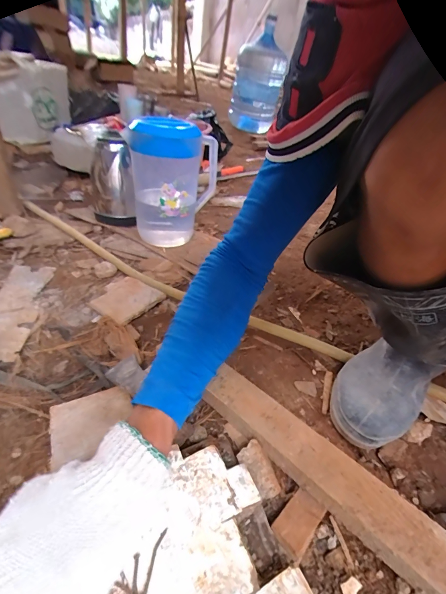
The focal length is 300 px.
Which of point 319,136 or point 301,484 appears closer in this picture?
point 319,136

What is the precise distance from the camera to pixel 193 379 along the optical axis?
280mm

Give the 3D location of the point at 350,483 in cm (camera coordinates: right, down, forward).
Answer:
(14.3, 20.9, 33.7)

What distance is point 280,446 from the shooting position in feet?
1.196

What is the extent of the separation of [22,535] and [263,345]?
406 millimetres

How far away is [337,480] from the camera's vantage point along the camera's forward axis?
0.338 meters

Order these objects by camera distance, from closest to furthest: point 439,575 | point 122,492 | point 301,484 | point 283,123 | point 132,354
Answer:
point 122,492
point 283,123
point 439,575
point 301,484
point 132,354

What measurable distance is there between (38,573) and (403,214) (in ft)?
0.989

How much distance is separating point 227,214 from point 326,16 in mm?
739

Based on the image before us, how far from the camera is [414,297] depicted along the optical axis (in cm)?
24.4

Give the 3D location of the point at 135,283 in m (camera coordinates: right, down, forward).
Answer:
(-0.186, -0.030, 0.642)

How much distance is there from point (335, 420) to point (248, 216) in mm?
304

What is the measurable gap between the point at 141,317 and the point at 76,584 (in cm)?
42.1

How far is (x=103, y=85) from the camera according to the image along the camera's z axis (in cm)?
206.8

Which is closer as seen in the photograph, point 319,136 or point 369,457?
point 319,136

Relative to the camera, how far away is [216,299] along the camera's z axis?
0.313m

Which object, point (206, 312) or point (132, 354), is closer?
point (206, 312)

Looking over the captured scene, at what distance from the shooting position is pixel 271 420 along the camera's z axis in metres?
0.391

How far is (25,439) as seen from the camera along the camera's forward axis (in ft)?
1.276

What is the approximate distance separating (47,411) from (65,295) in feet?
0.826

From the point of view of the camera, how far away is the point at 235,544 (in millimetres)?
286

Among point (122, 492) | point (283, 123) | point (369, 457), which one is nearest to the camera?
point (122, 492)

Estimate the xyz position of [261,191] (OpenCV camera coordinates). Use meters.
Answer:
(0.038, -0.103, 0.294)
